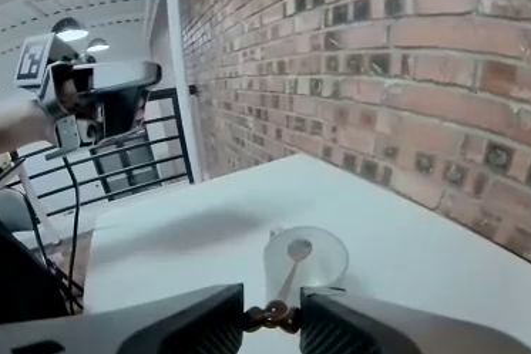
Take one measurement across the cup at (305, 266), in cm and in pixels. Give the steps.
Actual span ≈ 7.7 cm
Edge pixels: (264, 266), (348, 266)
Span in the image = 348 − 264 = 84 px
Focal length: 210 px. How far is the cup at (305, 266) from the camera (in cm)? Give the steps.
Depth = focal length × actual span ÷ span in the image = 210 × 7.7 ÷ 84 = 19.2 cm
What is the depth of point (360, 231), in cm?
35.1
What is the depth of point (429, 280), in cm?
24.1
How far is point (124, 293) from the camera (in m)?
0.250
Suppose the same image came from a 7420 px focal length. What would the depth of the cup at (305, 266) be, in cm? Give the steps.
Depth = focal length × actual span ÷ span in the image = 7420 × 7.7 ÷ 84 = 680.2 cm
